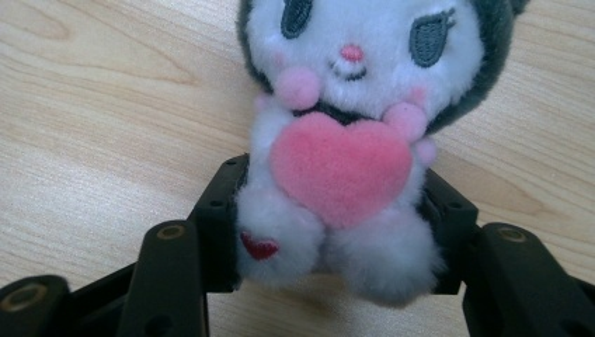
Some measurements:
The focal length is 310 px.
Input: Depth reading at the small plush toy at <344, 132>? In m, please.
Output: about 0.067 m
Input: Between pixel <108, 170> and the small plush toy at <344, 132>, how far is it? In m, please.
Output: about 0.091 m
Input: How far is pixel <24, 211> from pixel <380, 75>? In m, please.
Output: about 0.130 m
